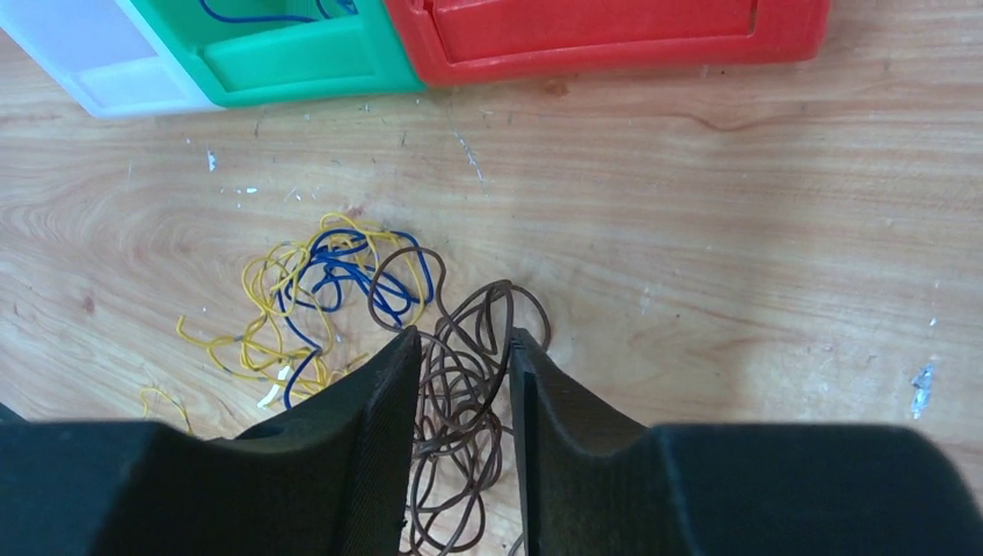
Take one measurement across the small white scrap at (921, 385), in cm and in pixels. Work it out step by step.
Actual size ≈ 1.4 cm
Opposite edges: (916, 418), (924, 366)
Apparent size = √((924 - 916)² + (418 - 366)²) = 53 px
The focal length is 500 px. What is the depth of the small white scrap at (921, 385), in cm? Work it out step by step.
Depth = focal length × actual size / apparent size = 500 × 1.4 / 53 = 13.2 cm
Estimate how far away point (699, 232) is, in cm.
16.0
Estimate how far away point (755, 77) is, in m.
0.152
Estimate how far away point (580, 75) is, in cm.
18.0
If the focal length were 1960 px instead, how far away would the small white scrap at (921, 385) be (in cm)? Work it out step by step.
Depth = focal length × actual size / apparent size = 1960 × 1.4 / 53 = 51.8 cm
